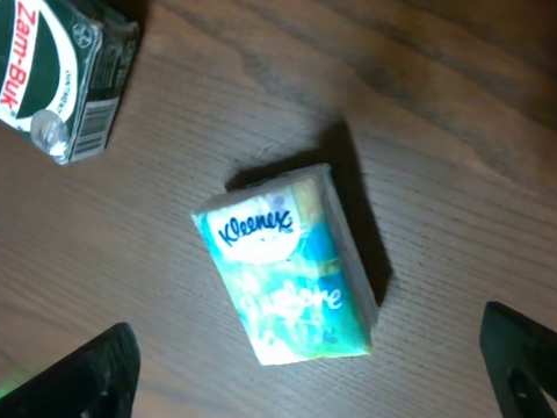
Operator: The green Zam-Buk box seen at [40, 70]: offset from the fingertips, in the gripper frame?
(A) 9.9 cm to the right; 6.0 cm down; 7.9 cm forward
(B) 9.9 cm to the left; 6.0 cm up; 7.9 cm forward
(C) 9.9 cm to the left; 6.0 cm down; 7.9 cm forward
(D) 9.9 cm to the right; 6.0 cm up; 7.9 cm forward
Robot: (B) 9.9 cm to the left; 6.0 cm up; 7.9 cm forward
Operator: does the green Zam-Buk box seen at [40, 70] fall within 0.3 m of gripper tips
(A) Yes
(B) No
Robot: (A) Yes
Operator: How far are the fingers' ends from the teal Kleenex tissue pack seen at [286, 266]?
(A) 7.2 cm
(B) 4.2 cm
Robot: (B) 4.2 cm
